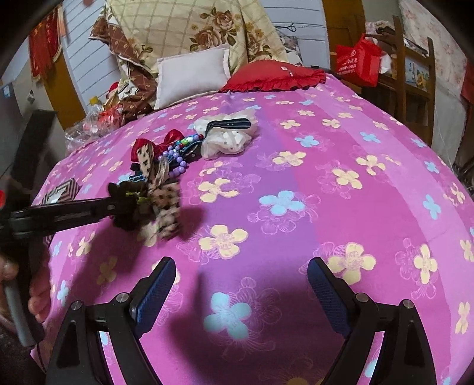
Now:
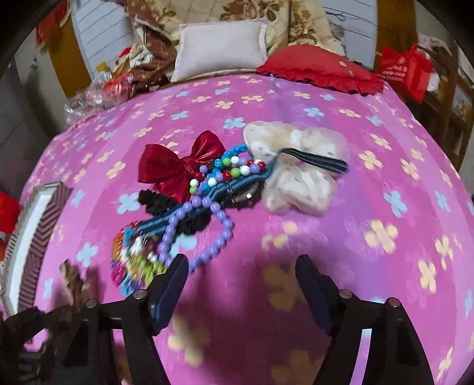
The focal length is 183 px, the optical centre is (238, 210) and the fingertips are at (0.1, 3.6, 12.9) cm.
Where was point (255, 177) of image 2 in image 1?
[196, 142]
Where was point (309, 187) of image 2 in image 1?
[225, 138]
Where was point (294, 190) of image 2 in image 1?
[216, 141]
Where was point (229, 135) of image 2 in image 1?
[190, 132]
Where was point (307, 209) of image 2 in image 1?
[227, 151]
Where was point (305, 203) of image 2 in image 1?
[224, 147]
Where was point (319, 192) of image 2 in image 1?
[233, 140]
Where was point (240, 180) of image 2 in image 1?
[187, 146]
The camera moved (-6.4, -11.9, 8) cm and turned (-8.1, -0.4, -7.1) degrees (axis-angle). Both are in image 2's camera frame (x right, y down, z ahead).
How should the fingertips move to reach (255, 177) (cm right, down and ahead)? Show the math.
In image 1: (196, 142)
Lens distortion: too large to triangulate
Depth by eye ≈ 16.8 cm
Right of the camera = (x − centre x) × depth ÷ focal length = (255 − 238) × 16.8 ÷ 183 = 1.6 cm
Down from the camera = (y − centre y) × depth ÷ focal length = (177 − 210) × 16.8 ÷ 183 = -3.0 cm
From the fingertips = (right, down, depth) − fingertips = (1.6, -3.0, 16.8) − (0.1, 3.6, 12.9) = (1.5, -6.6, 3.9) cm
Is that point where the fingertips would close? no
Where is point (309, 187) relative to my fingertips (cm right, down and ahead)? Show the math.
In image 1: (225, 138)
Lens distortion: small
Without the rotation = (225, 138) rotated by (8.1, 0.4, 7.1) degrees = (237, 105)
Parallax in y = 105 − 187 = -82 px
Pixels from centre = 105 − 210 = -105 px
Depth = (focal length × move down − pixels from centre × move ahead) ÷ parallax = (183 × (-11.9) − (-105) × 8) ÷ (-82) = (-2177.7 − (-840)) ÷ (-82) = -1337.7 ÷ (-82) = 16.3 cm
Right of the camera ≈ 6.7 cm
Down from the camera ≈ -2.2 cm
From the fingertips = (right, down, depth) − fingertips = (6.7, -2.2, 16.3) − (0.1, 3.6, 12.9) = (6.6, -5.8, 3.4) cm
Is that point where the fingertips would close? no
